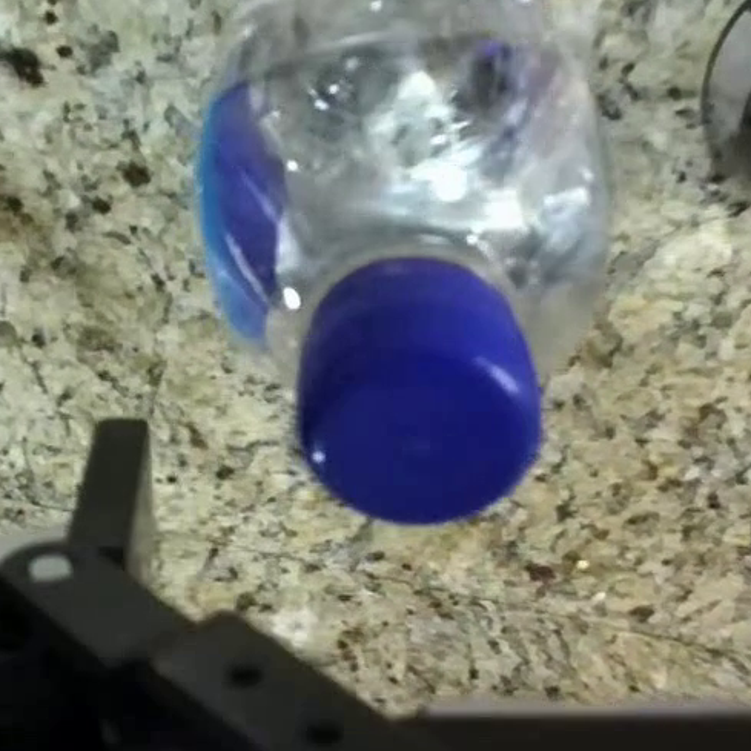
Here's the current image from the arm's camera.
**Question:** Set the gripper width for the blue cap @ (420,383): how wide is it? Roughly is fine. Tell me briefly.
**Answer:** Close to 29 mm.

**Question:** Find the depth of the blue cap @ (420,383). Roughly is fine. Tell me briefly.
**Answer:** 132 mm.

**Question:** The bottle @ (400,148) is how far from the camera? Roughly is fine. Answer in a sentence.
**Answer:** It's 155 mm away.

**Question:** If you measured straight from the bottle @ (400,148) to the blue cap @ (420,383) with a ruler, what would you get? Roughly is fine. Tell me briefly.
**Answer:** ~39 mm

